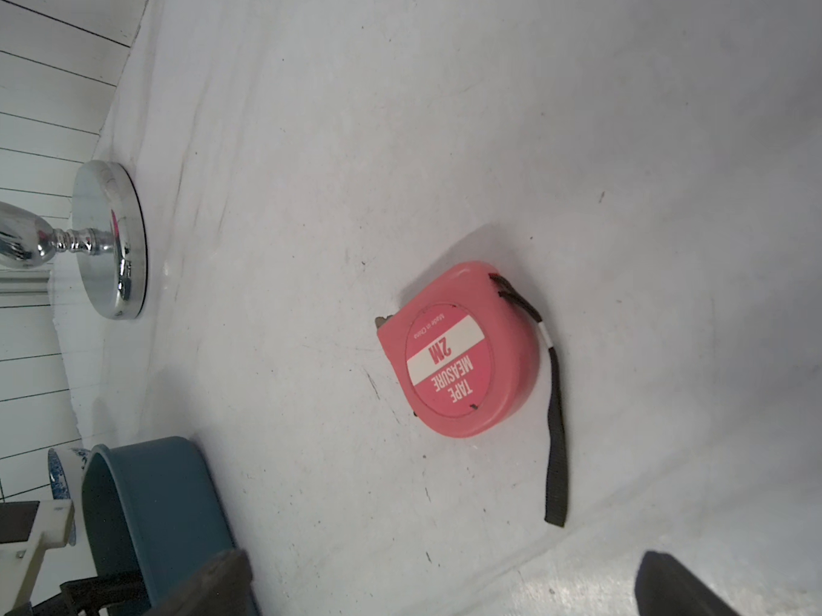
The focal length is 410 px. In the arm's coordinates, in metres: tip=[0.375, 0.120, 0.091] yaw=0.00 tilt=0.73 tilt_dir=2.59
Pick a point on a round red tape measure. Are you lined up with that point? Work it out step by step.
Round red tape measure: at (462, 351)
Going straight down, the gripper lands at: (564, 470)
Gap right in the image: about -0.033 m
Gap up in the image: about 0.041 m
Image right, in the arm's axes = (cos(yaw), sin(yaw)) = (cos(0.00), sin(0.00)) = (1.000, 0.000)
Image up, in the arm's axes = (-sin(yaw), cos(yaw)) = (0.000, 1.000)
Move = gap right * image right + gap up * image up = -0.033 * (1.000, 0.000) + 0.041 * (0.000, 1.000) = (-0.033, 0.041) m
New position = tip + move = (0.375, 0.120) + (-0.033, 0.041) = (0.342, 0.161) m
Distance to move = sqrt((-0.033)^2 + 0.041^2) = 0.053 m
Lined up (within 0.02 m)? 0.053 >= 0.02, so no
